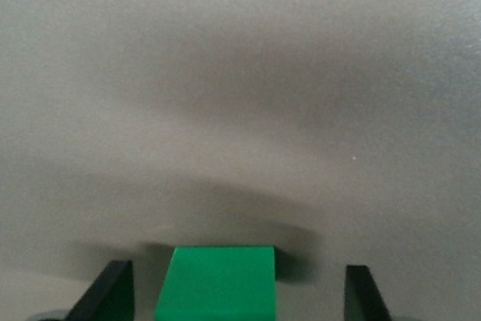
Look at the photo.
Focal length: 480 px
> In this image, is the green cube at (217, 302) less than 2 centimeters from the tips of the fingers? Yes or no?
No.
